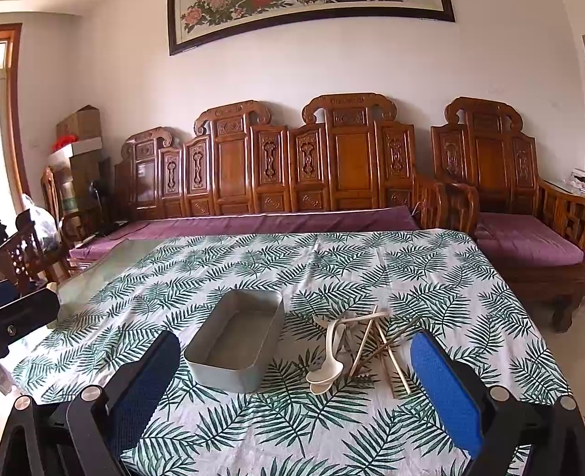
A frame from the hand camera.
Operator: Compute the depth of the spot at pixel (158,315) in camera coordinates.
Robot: The depth is 22.8 inches.
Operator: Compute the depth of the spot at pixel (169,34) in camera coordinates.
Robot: The depth is 57.7 inches.
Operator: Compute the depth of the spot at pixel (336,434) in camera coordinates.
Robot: The depth is 11.6 inches.
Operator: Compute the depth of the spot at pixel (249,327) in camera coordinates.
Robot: The depth is 20.4 inches.
